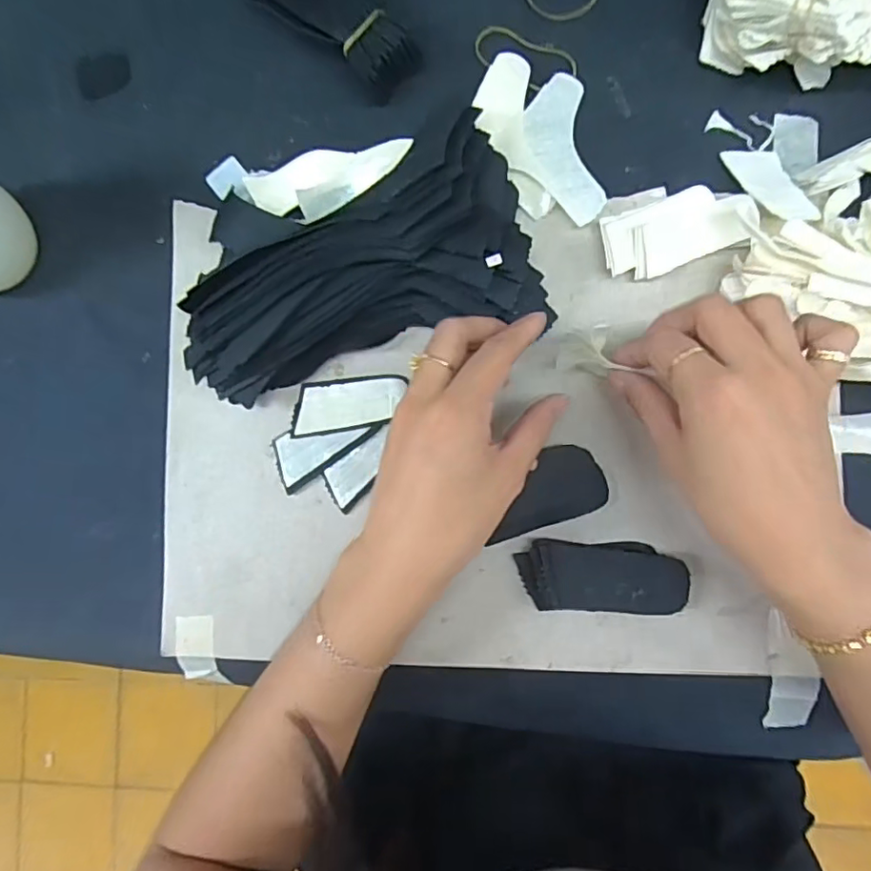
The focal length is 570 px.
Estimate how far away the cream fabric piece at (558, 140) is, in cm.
33.3
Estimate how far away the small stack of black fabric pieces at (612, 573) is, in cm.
31.5
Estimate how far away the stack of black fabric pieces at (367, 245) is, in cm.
31.7
